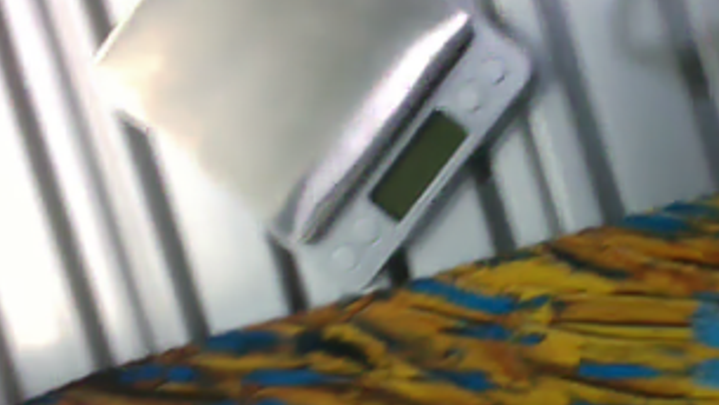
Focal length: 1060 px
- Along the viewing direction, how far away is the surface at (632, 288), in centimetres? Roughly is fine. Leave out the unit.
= 35
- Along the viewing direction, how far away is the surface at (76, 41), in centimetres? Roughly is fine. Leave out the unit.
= 41
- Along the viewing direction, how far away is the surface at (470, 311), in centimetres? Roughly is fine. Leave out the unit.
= 37
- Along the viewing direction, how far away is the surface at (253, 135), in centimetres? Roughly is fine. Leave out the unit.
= 37
